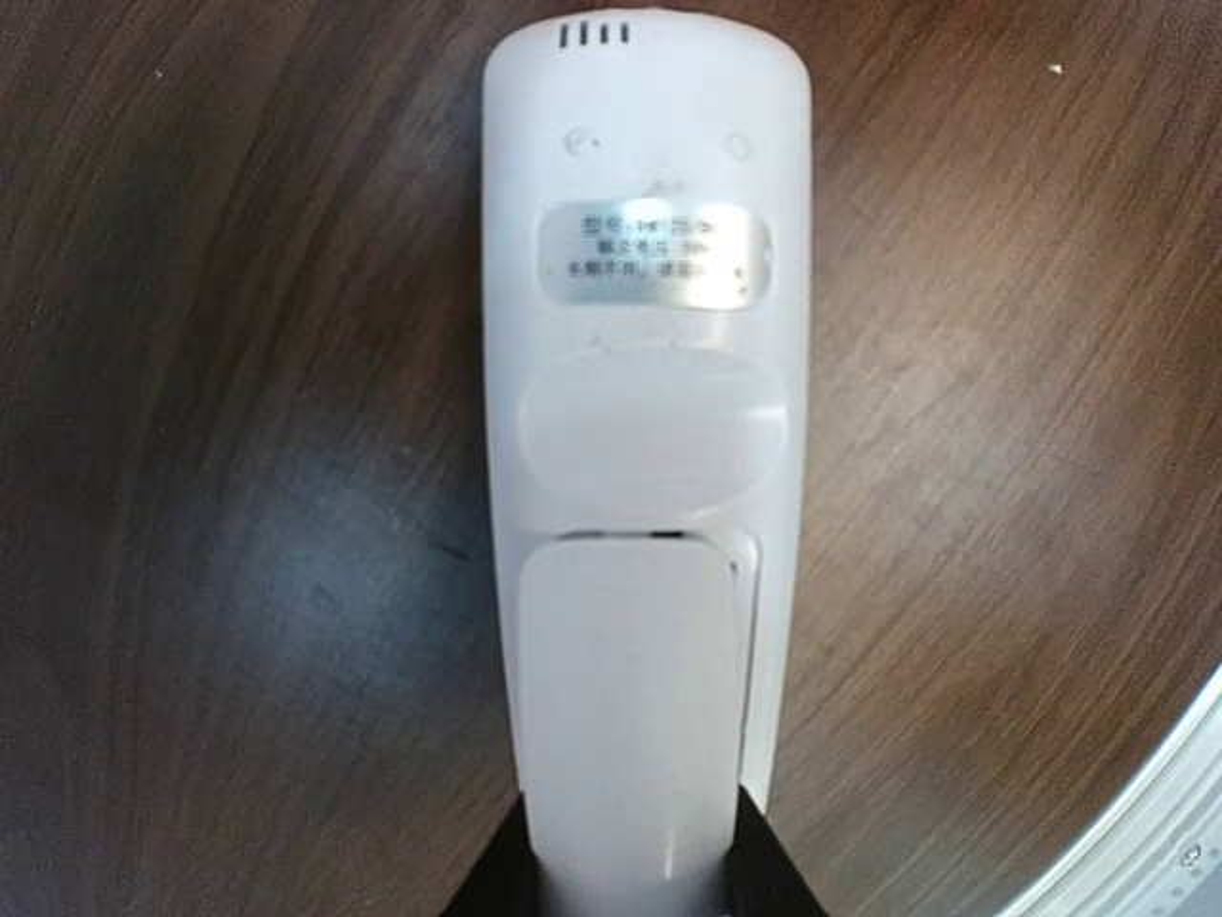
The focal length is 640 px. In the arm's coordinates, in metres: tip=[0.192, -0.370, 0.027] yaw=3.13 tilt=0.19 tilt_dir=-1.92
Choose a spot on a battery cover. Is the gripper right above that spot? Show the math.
Battery cover: pixel (631, 709)
Spot straight below the gripper: (626, 734)
Gap right in the picture ~ -0.002 m
Gap up in the picture ~ 0.031 m
Picture right, in the arm's axes = (cos(yaw), sin(yaw)) = (cos(3.13), sin(3.13)) = (-1.000, 0.012)
Picture up, in the arm's axes = (-sin(yaw), cos(yaw)) = (-0.012, -1.000)
Move = gap right * picture right + gap up * picture up = -0.002 * (-1.000, 0.012) + 0.031 * (-0.012, -1.000) = (0.002, -0.031) m
Goal = tip + move = (0.192, -0.370) + (0.002, -0.031) = (0.194, -0.401) m
Length of the move = sqrt(0.002**2 + (-0.031)**2) = 0.031 m
Lined up (within 0.02 m)? 0.031 >= 0.02, so no
